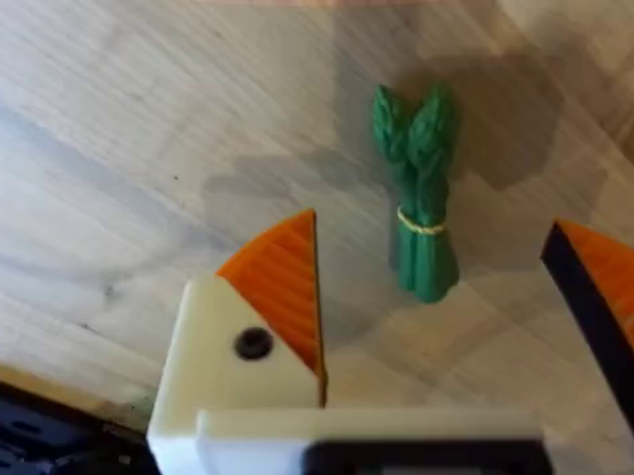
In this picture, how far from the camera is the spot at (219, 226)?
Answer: 21 centimeters
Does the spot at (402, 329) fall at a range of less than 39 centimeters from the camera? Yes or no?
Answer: Yes
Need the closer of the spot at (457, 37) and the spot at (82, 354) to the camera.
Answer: The spot at (457, 37)
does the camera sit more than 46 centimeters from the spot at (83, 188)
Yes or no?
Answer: No
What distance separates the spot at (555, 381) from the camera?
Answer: 28 centimeters
